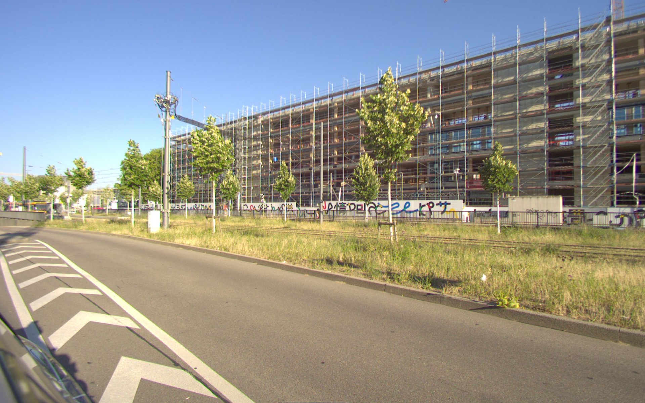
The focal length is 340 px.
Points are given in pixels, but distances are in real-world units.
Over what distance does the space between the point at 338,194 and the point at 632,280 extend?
46052 mm

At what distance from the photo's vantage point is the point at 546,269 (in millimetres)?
7908

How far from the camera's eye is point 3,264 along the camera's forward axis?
30.5 ft

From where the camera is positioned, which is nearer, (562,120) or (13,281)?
(13,281)

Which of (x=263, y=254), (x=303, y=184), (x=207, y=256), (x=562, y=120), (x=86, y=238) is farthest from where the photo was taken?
(x=303, y=184)

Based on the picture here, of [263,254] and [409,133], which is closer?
[263,254]

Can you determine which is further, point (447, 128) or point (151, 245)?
point (447, 128)

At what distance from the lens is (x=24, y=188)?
41.8 metres

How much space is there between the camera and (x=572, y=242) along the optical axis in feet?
56.8

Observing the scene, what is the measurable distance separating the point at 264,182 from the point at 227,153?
50304 millimetres

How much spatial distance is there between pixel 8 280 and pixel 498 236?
20.8 m

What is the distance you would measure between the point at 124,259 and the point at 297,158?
189 ft

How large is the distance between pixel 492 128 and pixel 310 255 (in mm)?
39831

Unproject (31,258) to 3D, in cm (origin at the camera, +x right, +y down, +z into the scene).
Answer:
(-892, 176, 1044)

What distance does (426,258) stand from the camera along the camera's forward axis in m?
8.15

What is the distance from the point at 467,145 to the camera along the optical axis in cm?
4303

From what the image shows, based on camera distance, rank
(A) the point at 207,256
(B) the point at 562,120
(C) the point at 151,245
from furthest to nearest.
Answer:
(B) the point at 562,120 → (C) the point at 151,245 → (A) the point at 207,256

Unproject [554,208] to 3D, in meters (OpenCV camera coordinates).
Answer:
(22.69, 0.77, 32.14)

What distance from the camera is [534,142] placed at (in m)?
38.4

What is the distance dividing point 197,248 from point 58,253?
476 cm

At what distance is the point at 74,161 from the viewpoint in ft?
97.4

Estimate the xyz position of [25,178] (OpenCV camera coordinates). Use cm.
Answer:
(-3669, -262, 4209)

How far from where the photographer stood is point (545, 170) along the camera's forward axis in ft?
119
